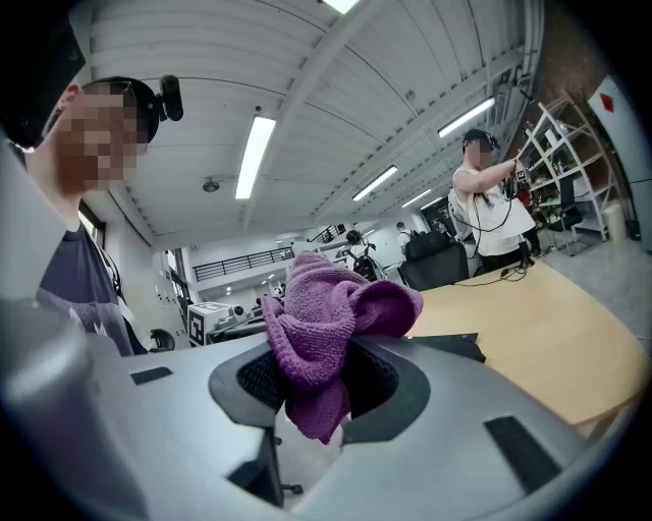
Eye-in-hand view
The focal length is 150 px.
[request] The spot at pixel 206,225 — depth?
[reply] Around 295.7 centimeters.
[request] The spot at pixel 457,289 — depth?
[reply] Around 78.1 centimeters.
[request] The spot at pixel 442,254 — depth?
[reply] Around 100.1 centimeters.
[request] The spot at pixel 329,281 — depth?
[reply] Around 10.5 centimeters.
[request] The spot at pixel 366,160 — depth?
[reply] Around 278.6 centimeters.
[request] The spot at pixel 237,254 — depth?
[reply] Around 425.0 centimeters.
